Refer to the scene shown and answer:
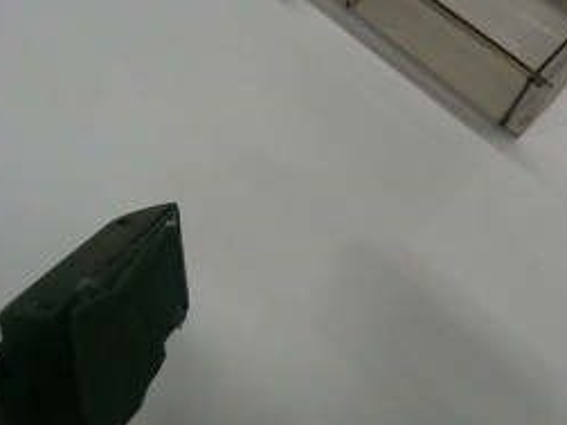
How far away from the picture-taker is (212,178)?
0.521ft

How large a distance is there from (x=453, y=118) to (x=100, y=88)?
120mm

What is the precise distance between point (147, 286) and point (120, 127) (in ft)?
0.327

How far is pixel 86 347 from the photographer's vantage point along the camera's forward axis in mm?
67

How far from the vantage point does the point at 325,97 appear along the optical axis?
167mm

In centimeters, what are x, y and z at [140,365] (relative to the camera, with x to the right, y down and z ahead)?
(-2.2, 2.4, 8.0)

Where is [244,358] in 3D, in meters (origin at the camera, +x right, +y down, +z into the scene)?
(-0.010, 0.040, 0.139)

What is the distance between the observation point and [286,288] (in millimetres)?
145

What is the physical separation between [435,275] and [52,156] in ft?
0.410

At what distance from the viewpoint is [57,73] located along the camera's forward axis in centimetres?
17.7

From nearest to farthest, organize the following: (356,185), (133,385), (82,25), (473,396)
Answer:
(133,385) < (473,396) < (356,185) < (82,25)

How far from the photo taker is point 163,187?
15.9 centimetres

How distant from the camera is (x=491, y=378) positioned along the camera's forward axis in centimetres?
13.1

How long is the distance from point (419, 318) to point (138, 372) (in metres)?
0.085

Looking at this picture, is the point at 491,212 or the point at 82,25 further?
the point at 82,25

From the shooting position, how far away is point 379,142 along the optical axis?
0.159m

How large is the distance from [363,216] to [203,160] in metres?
0.054

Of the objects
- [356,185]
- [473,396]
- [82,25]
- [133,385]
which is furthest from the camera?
[82,25]

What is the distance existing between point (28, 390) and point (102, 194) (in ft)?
0.329

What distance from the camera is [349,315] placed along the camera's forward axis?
140 mm

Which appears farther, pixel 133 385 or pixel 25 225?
pixel 25 225

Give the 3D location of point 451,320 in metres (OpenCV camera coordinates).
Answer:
(0.049, 0.031, 0.137)

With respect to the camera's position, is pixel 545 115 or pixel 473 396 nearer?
pixel 473 396
